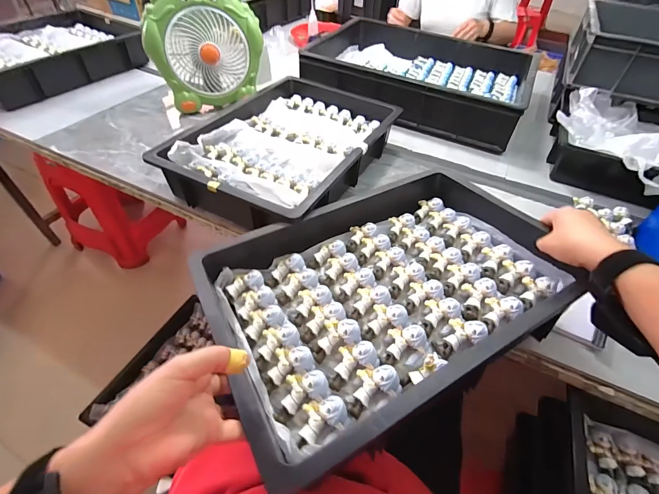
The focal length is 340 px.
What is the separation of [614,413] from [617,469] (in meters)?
0.129

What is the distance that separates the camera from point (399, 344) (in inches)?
14.87

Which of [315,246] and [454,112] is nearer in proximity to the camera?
[315,246]

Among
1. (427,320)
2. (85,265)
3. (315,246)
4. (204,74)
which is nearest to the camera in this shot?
(427,320)

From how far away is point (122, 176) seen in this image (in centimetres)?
71.2

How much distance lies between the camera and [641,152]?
0.643 metres

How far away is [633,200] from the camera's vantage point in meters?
0.640

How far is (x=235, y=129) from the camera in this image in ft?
2.299

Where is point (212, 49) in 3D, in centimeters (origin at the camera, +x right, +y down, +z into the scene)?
(-26.9, -46.0, 79.4)

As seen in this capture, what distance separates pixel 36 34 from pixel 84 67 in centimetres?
31.2

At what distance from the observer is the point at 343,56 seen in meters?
1.059

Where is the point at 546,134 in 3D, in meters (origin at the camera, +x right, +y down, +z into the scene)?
(0.573, -0.296, 0.868)

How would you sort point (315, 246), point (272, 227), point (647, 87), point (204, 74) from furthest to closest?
point (204, 74), point (647, 87), point (315, 246), point (272, 227)

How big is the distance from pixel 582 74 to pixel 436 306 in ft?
2.356

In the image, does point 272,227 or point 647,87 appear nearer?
point 272,227

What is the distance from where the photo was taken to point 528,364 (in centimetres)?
46.6

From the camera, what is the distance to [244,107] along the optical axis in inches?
28.42

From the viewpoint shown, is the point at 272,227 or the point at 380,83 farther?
the point at 380,83

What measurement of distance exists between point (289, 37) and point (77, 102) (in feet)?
2.324

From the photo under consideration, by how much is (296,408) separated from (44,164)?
1.696m

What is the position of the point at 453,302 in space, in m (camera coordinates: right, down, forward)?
(0.153, 0.068, 0.409)

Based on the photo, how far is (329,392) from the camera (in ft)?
1.160

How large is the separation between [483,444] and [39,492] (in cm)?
84.3
